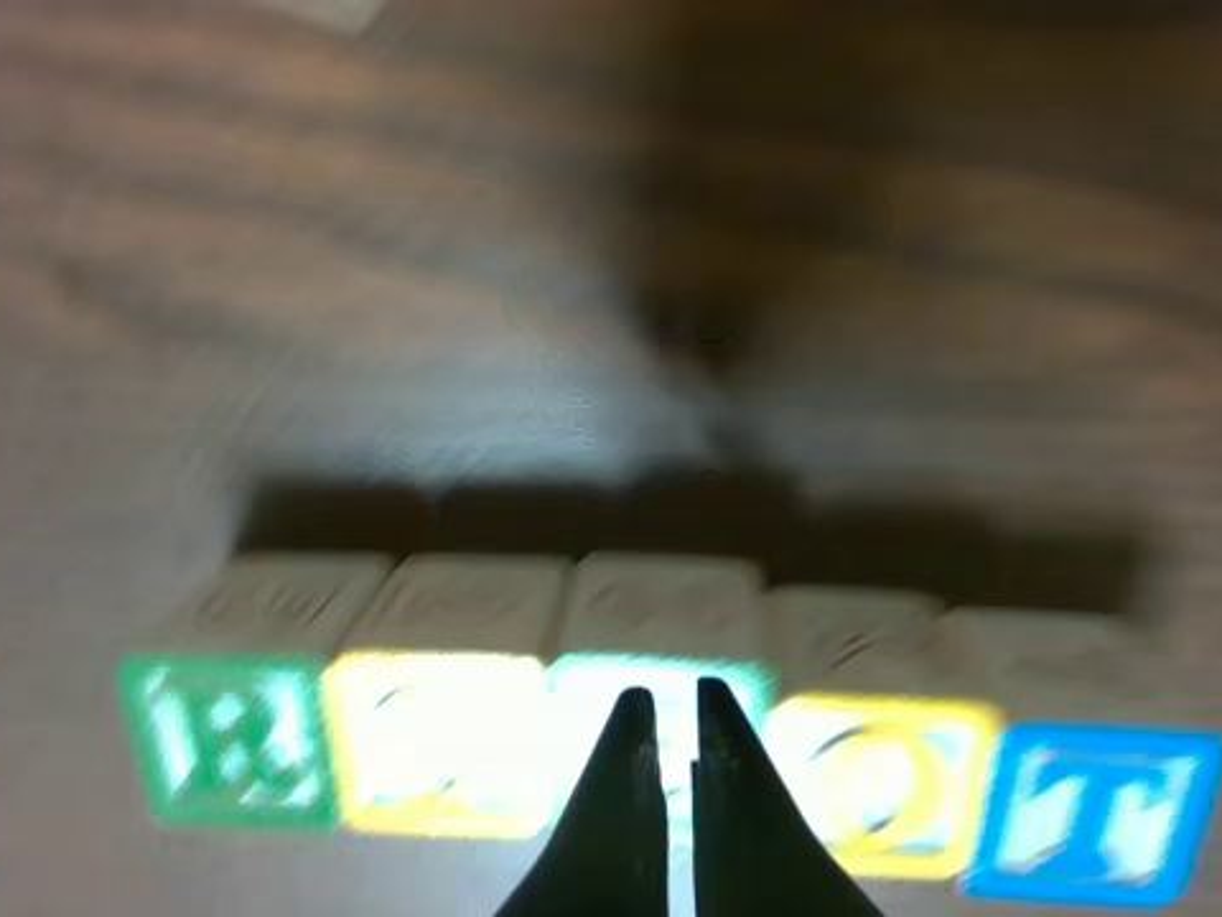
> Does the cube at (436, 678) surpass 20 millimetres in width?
yes
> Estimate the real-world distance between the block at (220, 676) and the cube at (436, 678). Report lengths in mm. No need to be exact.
30
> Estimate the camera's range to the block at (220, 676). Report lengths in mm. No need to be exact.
113
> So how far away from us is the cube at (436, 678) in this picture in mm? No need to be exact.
112
